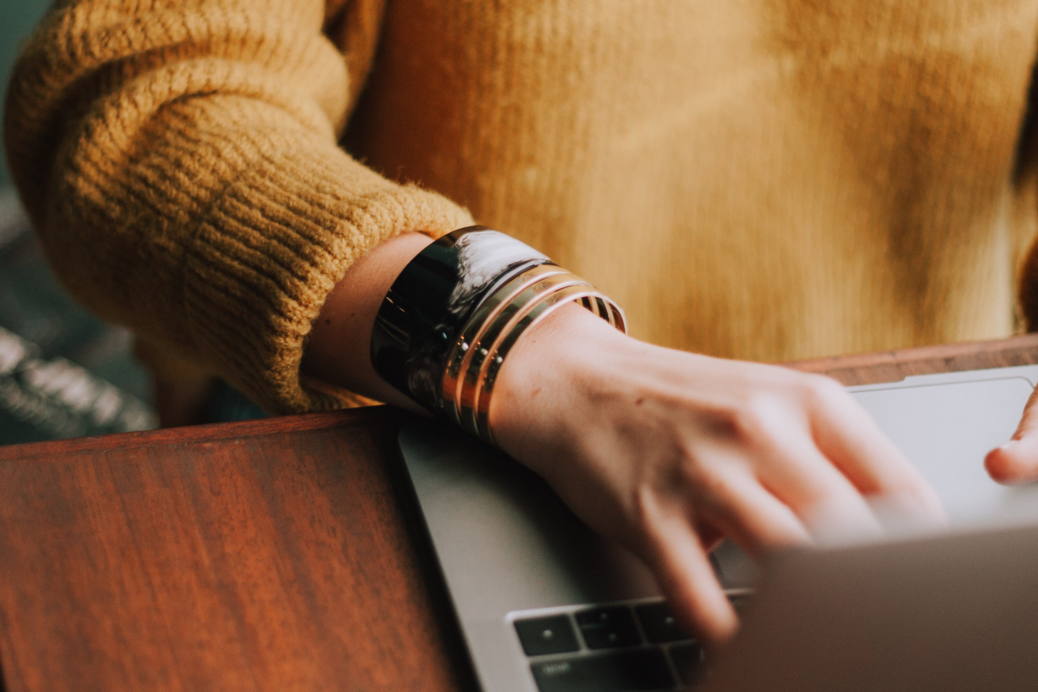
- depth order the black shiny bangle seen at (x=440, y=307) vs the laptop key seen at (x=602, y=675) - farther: the black shiny bangle
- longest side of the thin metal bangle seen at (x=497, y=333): 5.9 cm
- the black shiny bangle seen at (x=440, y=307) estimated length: 6.3 cm
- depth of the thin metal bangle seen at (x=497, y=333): 41.0 cm
